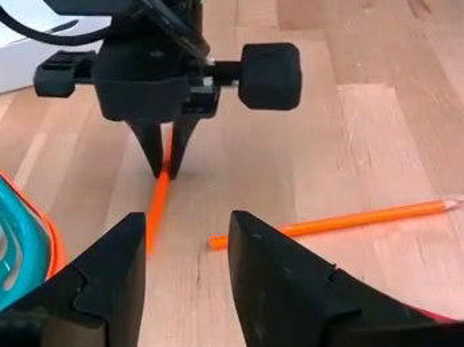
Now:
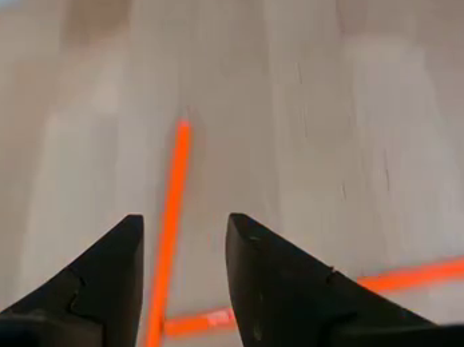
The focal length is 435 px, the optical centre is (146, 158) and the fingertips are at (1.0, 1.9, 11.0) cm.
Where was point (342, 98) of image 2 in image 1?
[337, 118]
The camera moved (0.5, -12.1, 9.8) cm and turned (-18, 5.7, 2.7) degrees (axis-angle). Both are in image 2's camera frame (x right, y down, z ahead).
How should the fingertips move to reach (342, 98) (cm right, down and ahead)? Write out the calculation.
In image 1: (337, 118)
Lens distortion: small
With the camera's turn undone = (337, 118) rotated by (18, -5.7, -2.7) degrees = (295, -33)
Disparity in y = -33 - 98 = -131 px
Pixels from centre = -33 - 158 = -191 px
Depth = (focal length * move down - pixels from centre * move ahead) / disparity = (435 * (-12.1) - (-191) * 9.8) / (-131) = (-5263.5 - (-1871.8)) / (-131) = -3391.7 / (-131) = 25.9 cm
Right of the camera = (x - centre x) * depth / focal length = (342 - 146) * 25.9 / 435 = 11.7 cm
Down from the camera = (y - centre y) * depth / focal length = (98 - 158) * 25.9 / 435 = -3.6 cm
From the fingertips = (right, down, depth) - fingertips = (11.7, -3.6, 25.9) - (1.0, 1.9, 11.0) = (10.7, -5.5, 14.9) cm
Between the fingers? no
